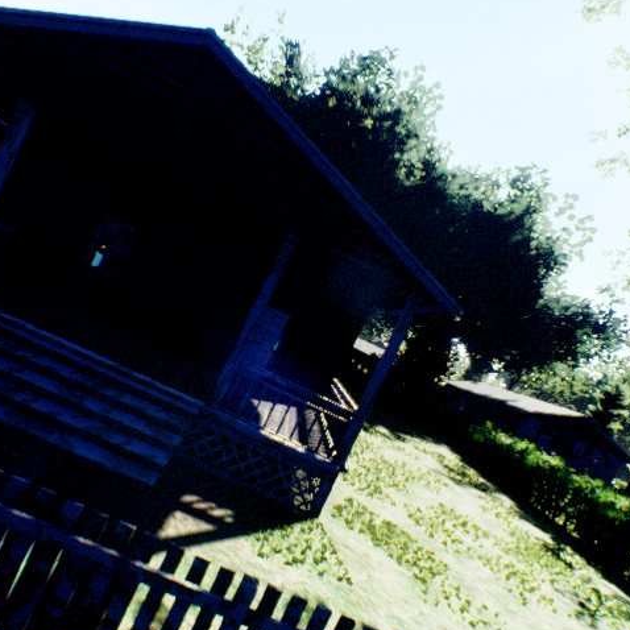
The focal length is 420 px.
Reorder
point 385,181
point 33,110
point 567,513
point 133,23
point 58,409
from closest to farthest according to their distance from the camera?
1. point 58,409
2. point 133,23
3. point 33,110
4. point 567,513
5. point 385,181

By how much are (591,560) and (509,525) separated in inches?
142

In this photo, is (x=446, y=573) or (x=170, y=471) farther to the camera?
(x=446, y=573)

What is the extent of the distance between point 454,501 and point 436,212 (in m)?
30.8

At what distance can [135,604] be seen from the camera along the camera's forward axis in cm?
395

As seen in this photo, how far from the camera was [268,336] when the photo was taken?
12.5 metres

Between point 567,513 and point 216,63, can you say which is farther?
point 567,513

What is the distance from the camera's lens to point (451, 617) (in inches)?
248

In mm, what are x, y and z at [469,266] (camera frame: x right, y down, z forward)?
(14469, -4468, 39266)

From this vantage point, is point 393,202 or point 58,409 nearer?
point 58,409

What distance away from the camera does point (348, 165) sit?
40.1 m

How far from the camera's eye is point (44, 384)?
6.49 m

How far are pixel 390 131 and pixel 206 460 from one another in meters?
40.7

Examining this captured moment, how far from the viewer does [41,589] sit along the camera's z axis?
2880 mm

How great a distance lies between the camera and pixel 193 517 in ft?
19.2

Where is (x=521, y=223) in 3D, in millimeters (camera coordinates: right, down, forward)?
(18767, -8301, 38339)

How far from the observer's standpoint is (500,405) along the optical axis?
42390 millimetres

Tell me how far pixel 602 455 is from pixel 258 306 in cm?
4324

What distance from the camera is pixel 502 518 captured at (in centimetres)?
1431

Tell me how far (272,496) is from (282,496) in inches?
16.7

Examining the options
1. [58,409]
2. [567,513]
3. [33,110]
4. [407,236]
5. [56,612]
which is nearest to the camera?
[56,612]

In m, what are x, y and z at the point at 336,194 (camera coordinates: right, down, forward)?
(0.40, -2.15, 7.60)

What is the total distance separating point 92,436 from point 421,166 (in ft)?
137
